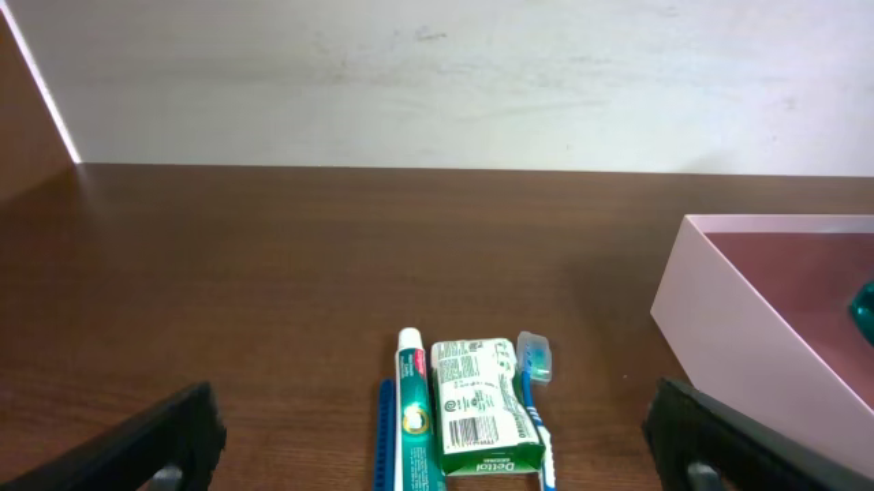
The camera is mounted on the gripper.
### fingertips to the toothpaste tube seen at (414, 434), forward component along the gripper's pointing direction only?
0.110 meters

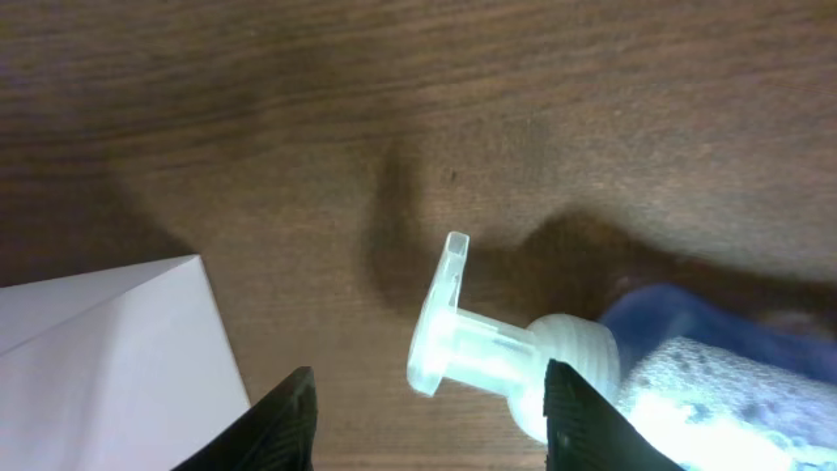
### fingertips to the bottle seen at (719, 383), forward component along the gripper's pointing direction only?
0.017 meters

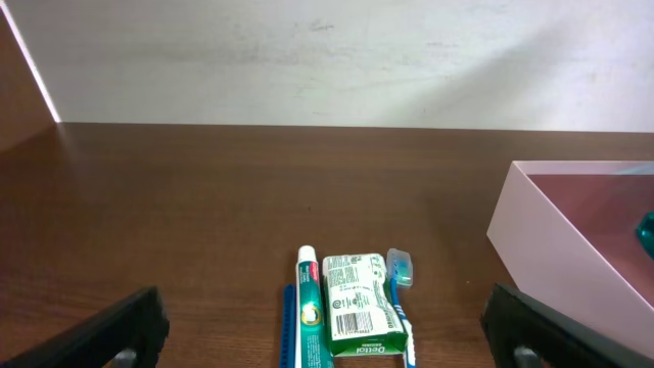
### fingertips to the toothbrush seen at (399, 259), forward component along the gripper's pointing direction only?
0.186 meters

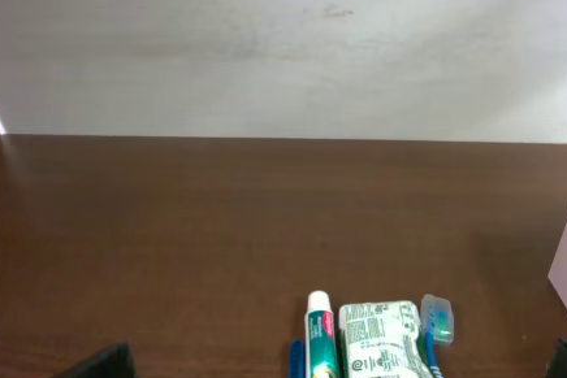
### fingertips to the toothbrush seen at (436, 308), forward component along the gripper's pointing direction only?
0.181 meters

